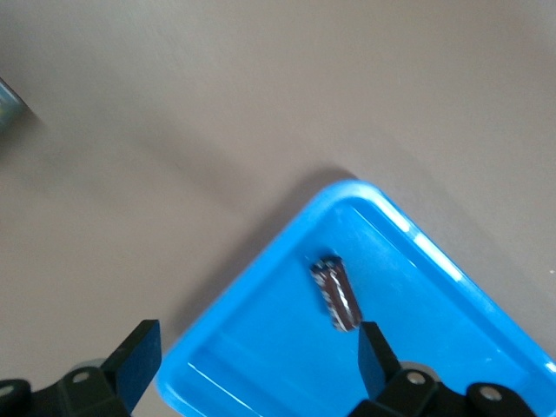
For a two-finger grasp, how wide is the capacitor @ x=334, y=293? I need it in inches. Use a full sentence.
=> A gripper closing on the capacitor @ x=334, y=293 needs an opening of about 1.0 inches.
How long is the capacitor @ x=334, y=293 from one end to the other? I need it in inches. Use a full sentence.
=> End to end, the capacitor @ x=334, y=293 spans about 2.6 inches.
